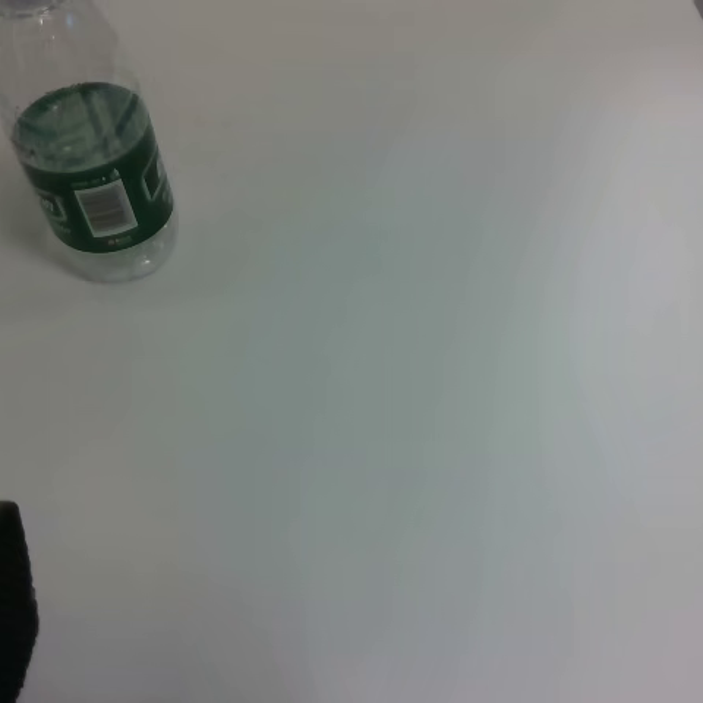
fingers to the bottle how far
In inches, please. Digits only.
11.8

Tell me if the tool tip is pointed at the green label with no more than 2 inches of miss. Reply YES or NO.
NO.

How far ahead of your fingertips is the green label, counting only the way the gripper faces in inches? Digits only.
11.3

